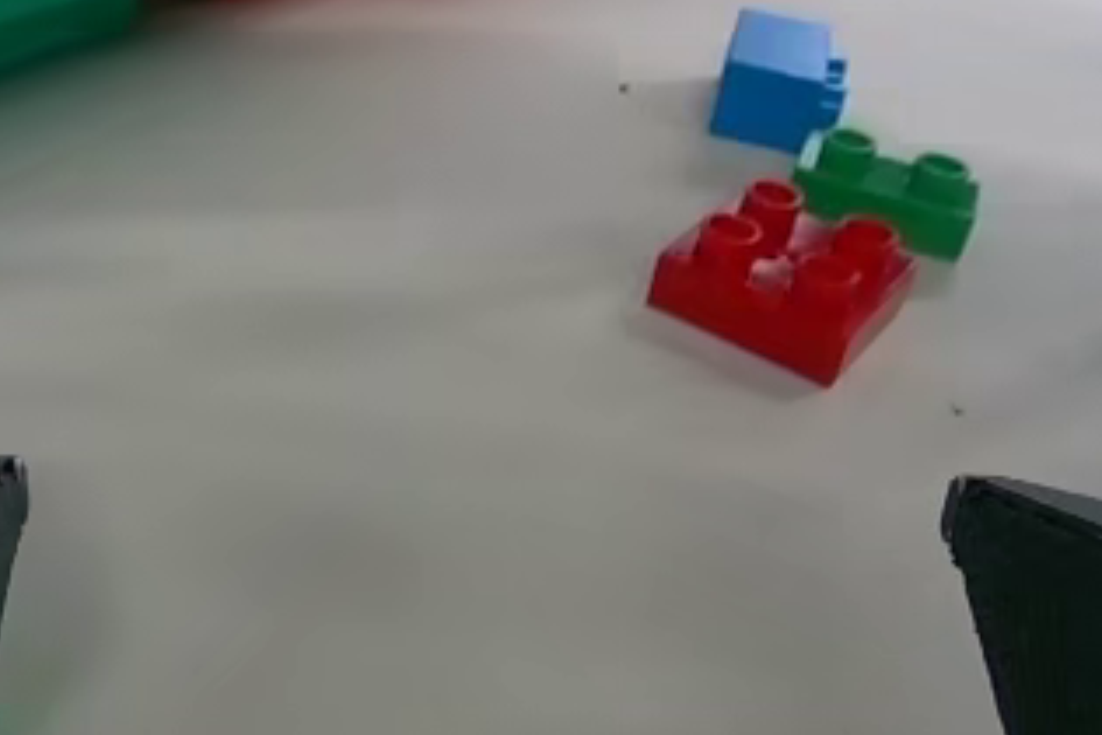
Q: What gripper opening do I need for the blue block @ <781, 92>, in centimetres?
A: roughly 2.4 centimetres
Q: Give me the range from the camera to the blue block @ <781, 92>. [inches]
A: roughly 10.5 inches
